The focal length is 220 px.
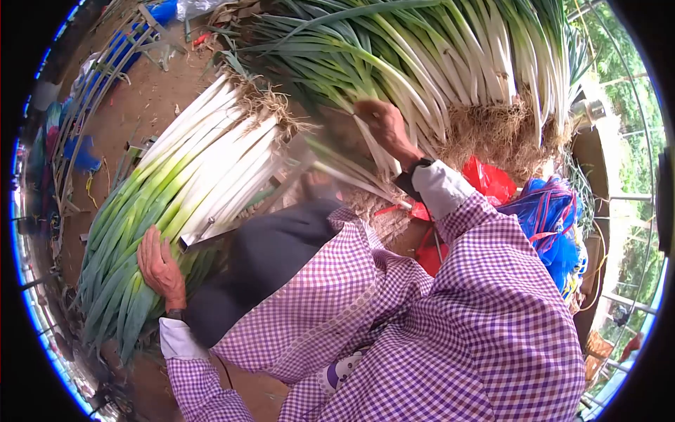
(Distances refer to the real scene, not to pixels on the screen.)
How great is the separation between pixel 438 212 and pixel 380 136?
0.172 m

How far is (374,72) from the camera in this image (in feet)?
1.953

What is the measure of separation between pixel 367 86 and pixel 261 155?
36.5cm

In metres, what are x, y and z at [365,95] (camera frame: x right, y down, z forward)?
(0.065, -0.322, 0.589)

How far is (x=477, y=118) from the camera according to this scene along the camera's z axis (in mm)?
464

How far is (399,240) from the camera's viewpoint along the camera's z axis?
79.3 centimetres

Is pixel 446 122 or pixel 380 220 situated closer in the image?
pixel 446 122

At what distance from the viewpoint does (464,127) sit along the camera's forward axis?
515 millimetres

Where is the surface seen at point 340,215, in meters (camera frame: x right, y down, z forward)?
(-0.007, 0.027, 0.472)

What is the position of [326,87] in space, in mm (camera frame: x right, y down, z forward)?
(-62, -403, 672)

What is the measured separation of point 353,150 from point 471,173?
1.397 feet

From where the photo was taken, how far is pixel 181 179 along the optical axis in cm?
35.1

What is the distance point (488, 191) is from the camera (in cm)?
67.7

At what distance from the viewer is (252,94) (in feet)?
1.259

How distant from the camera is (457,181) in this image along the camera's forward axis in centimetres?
32.2

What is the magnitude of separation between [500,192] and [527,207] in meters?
0.152

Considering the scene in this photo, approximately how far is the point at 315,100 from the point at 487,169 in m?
0.705

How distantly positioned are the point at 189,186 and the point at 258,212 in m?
0.374

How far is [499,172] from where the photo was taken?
0.682 meters
